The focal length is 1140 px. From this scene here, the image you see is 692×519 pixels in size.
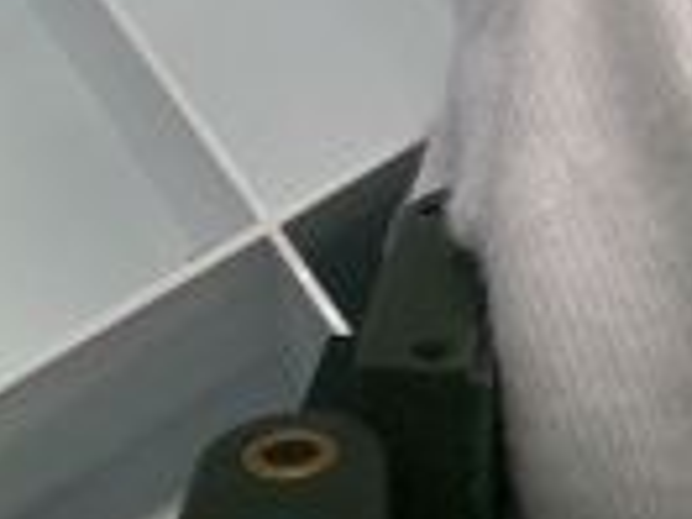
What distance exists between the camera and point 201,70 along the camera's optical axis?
0.175m

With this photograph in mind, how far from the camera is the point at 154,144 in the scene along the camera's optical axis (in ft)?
0.475

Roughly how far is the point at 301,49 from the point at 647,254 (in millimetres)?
108

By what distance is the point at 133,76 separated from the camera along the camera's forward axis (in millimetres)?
128

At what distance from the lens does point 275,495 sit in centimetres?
7.1

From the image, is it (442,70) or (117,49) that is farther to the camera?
(442,70)

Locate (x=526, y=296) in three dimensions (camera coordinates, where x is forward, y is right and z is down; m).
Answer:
(0.081, 0.013, 0.003)

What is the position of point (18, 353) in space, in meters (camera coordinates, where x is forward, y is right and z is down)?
(0.162, -0.043, 0.013)

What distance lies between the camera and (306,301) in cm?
10.7

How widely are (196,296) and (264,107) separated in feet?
0.214

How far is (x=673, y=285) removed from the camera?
0.252 feet

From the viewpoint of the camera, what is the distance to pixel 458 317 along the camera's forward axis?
3.27 inches

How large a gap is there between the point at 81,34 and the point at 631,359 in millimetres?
94

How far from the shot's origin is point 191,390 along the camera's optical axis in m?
0.145

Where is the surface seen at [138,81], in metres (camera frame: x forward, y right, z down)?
(0.127, -0.021, -0.019)

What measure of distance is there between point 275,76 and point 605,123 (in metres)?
0.101

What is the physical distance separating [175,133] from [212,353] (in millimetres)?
26

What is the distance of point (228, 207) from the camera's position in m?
0.123
